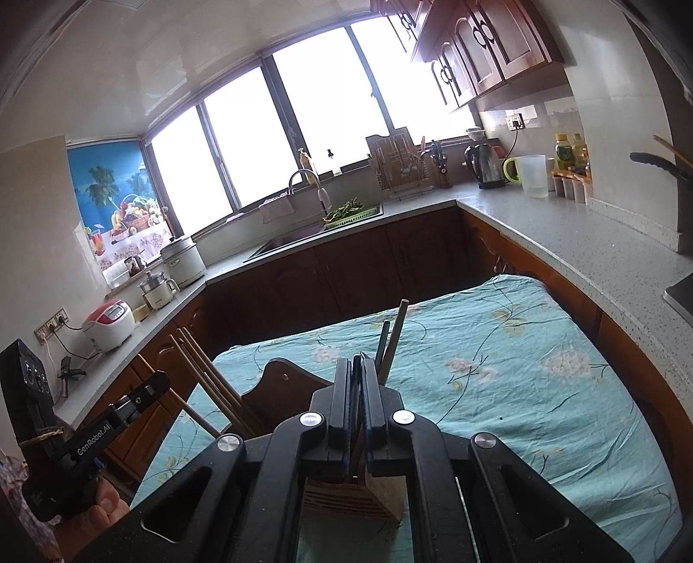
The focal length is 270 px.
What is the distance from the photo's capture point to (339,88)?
4.717ft

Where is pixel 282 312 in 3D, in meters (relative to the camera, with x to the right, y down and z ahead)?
(-0.380, 0.083, 1.429)

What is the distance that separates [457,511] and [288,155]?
80.05 inches

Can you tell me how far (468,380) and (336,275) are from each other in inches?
40.36

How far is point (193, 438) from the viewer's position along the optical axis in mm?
379

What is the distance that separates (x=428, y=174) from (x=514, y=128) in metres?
0.610

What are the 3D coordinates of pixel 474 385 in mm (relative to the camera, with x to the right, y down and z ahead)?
(163, 117, 313)

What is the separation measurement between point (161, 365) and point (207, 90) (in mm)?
2020

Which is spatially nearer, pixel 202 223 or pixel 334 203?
pixel 334 203

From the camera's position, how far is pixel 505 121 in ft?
3.679

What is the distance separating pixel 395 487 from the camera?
0.191 m

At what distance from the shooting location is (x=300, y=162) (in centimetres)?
155.8

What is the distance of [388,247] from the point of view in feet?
3.967

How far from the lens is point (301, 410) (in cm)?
20.5

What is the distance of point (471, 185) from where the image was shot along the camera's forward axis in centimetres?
124.7

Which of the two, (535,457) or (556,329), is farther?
(556,329)

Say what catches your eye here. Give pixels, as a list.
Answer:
- thin dark utensil (356, 368)

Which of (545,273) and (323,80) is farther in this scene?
(323,80)
